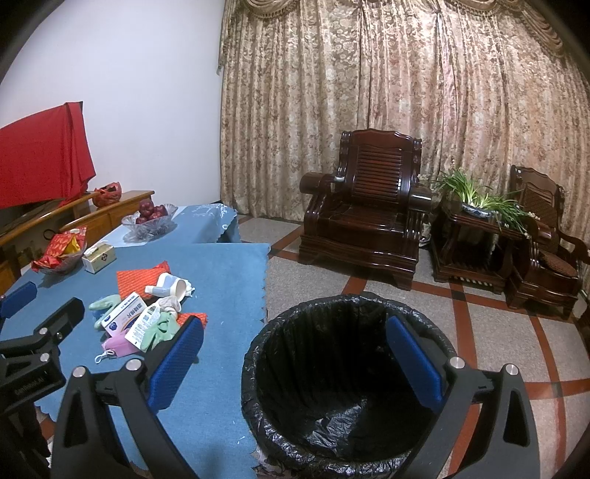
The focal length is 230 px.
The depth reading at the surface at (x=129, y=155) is 147.5 cm.
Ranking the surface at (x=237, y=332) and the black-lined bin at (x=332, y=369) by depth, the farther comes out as the black-lined bin at (x=332, y=369).
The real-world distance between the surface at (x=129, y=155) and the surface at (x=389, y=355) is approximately 224.2 cm.
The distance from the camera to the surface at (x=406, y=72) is 134.6 cm.
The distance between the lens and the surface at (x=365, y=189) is 175.9 cm.
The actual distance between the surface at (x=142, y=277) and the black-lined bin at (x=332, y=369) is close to 47.1 cm.
